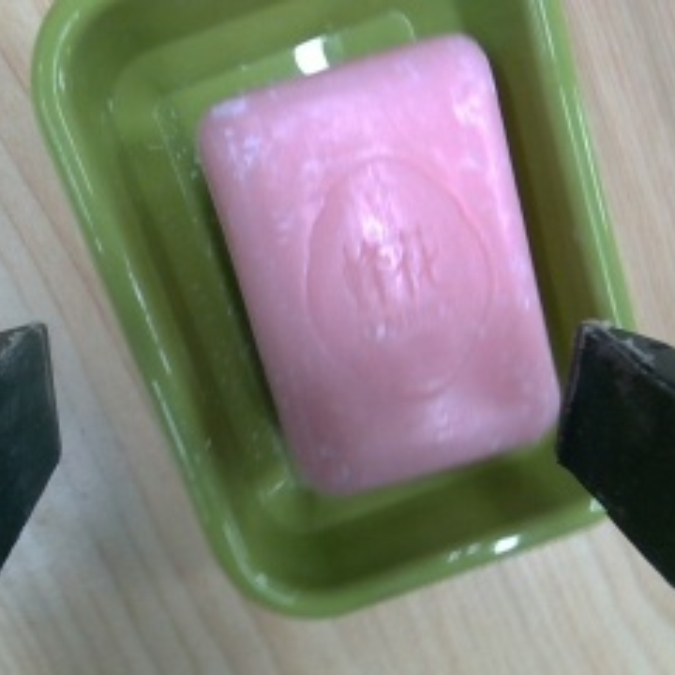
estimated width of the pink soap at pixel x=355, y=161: 4.9 centimetres
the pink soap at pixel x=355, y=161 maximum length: 7.2 centimetres
